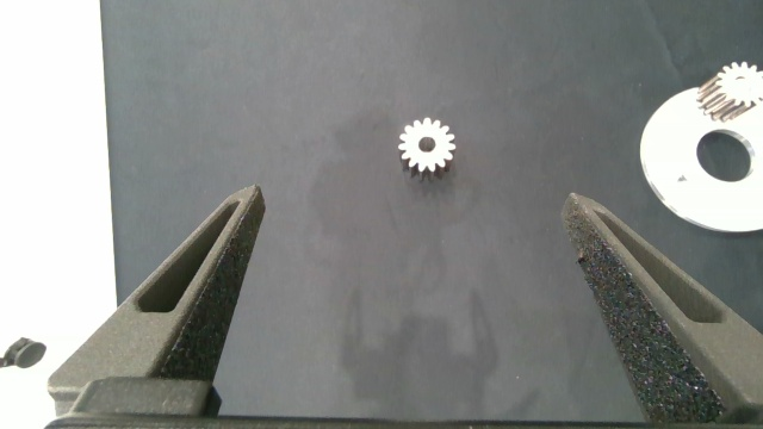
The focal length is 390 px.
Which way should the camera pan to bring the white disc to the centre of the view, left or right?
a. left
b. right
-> b. right
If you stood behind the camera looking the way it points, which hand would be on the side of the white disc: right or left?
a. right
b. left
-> a. right
